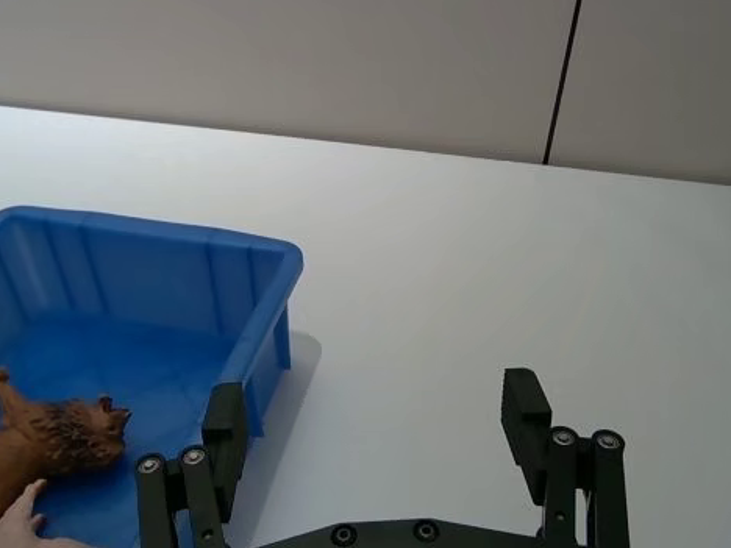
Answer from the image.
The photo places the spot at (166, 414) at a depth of 32.2 centimeters.
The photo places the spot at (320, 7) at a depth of 49.7 centimeters.
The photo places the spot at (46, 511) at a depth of 27.9 centimeters.
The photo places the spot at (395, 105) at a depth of 53.8 centimeters.
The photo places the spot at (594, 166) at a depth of 53.6 centimeters.
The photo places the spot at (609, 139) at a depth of 51.8 centimeters.
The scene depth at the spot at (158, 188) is 49.2 centimeters.
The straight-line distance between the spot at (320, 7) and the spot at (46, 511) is 40.9 centimeters.
